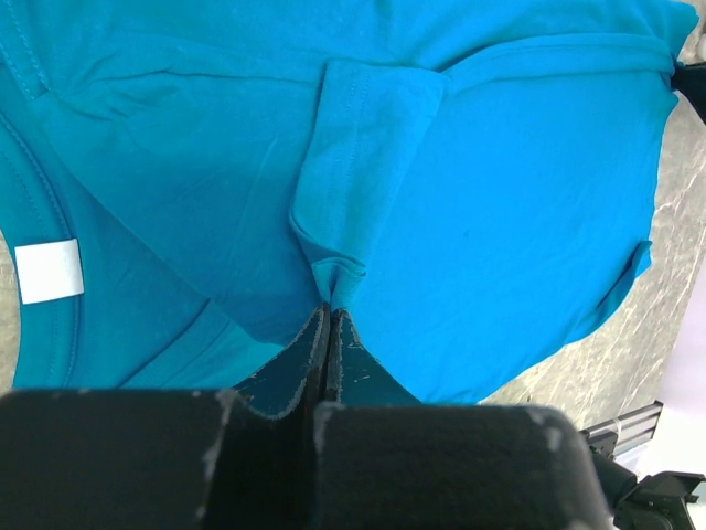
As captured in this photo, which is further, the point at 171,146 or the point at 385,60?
the point at 385,60

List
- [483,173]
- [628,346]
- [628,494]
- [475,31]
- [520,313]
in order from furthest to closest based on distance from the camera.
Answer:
[628,346] → [628,494] → [520,313] → [483,173] → [475,31]

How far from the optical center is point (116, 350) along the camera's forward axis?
215mm

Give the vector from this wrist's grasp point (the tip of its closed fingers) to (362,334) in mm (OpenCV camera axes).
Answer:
(14, 30, 160)

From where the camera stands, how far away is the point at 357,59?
257 mm

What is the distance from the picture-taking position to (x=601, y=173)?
44.2 centimetres

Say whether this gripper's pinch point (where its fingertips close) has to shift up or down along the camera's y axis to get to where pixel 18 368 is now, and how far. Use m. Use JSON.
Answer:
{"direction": "down", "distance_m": 0.028}

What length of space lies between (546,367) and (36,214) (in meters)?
0.485

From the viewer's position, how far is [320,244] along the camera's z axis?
263 mm

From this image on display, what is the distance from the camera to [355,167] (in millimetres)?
270

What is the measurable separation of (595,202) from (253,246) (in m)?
0.373

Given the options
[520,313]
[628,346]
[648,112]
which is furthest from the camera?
[628,346]

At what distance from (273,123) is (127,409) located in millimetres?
226

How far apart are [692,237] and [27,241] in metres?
0.799

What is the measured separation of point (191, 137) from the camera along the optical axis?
21.6 cm

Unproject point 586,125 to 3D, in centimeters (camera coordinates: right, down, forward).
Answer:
(22.1, -13.4, 40.3)

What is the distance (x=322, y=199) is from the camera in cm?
26.3

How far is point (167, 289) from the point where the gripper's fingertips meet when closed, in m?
0.116

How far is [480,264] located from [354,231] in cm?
14.0

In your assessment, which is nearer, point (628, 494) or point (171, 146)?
point (171, 146)

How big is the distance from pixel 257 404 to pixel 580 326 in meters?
0.504

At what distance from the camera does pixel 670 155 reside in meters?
0.527

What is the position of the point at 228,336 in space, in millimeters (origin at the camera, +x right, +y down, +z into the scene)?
(-71, 39, 249)

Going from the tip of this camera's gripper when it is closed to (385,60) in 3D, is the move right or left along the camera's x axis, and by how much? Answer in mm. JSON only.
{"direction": "right", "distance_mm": 27}

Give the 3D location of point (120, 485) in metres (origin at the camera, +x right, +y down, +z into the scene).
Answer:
(-0.016, 0.015, 0.029)

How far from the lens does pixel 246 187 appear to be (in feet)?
0.781

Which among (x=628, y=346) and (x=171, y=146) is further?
(x=628, y=346)
